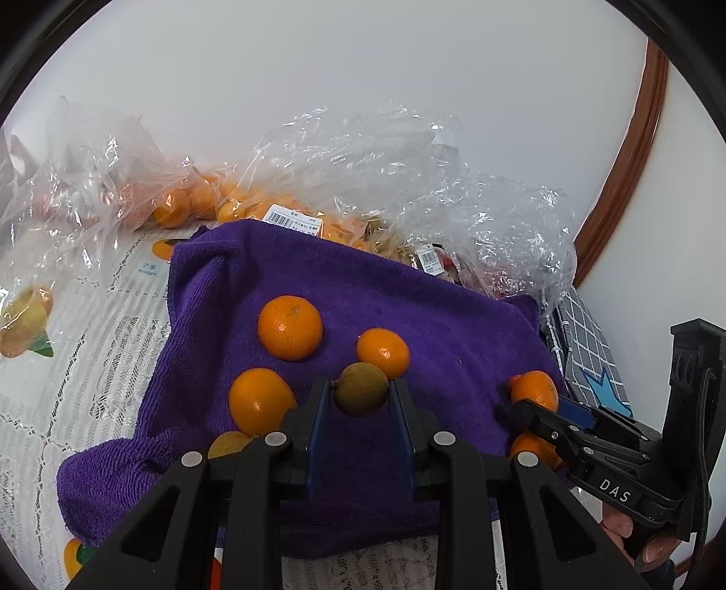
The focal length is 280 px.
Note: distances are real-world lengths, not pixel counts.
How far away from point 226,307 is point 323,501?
4.97 inches

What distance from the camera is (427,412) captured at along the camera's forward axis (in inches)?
3.67

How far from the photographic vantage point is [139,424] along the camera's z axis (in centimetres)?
7.3

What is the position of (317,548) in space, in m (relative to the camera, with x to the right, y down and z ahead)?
(-0.017, 0.097, 0.084)

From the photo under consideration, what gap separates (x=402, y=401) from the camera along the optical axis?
3.92 inches

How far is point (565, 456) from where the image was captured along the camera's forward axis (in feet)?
0.379

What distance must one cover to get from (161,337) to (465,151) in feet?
1.432

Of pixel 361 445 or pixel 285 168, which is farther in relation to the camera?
pixel 285 168

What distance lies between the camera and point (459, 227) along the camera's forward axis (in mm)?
328

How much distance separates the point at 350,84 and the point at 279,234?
0.749 feet

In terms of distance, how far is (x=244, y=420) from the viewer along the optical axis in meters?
0.109

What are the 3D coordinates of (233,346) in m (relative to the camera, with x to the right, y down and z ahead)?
(-0.077, 0.019, 0.157)

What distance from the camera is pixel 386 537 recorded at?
0.093 m

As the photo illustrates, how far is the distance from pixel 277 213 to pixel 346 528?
0.854 ft

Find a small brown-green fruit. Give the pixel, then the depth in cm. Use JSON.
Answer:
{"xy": [361, 389], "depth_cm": 11.5}

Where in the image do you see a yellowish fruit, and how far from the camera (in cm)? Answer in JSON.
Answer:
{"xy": [228, 444], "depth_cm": 9.6}

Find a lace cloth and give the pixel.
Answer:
(59, 376)

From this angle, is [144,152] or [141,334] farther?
[144,152]

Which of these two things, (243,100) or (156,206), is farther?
(243,100)

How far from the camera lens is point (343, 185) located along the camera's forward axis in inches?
11.49
